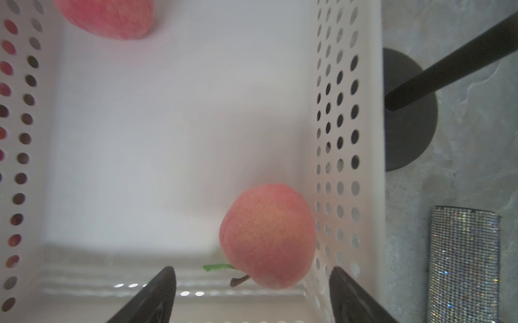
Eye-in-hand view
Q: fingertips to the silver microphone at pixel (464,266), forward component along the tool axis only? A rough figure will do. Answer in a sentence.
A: Projected onto the approach axis, the distance from the fingertips to the silver microphone at pixel (464,266) comes to 0.04 meters.
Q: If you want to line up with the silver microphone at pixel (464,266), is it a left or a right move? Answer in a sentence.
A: In this image, the silver microphone at pixel (464,266) sits on the gripper's right.
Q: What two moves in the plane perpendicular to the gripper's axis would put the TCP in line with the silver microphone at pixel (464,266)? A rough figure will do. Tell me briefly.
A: The gripper should go 0.18 meters right and 0.04 meters down.
